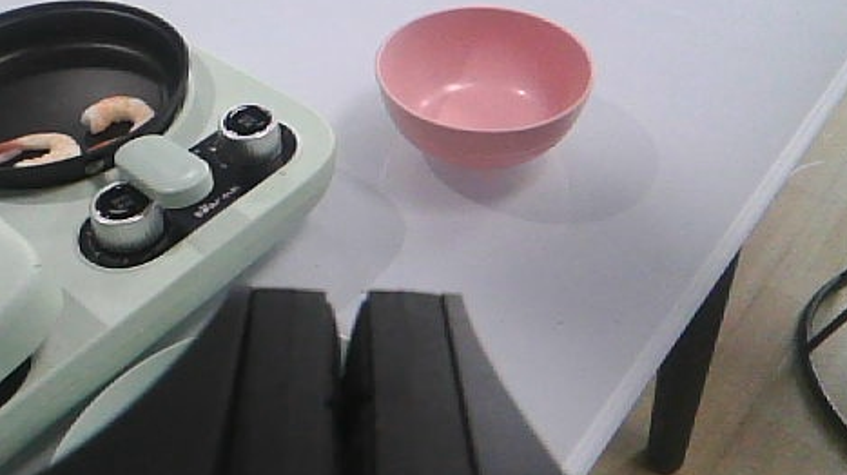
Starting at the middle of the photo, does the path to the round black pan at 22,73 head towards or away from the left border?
towards
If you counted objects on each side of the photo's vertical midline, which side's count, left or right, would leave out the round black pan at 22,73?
right
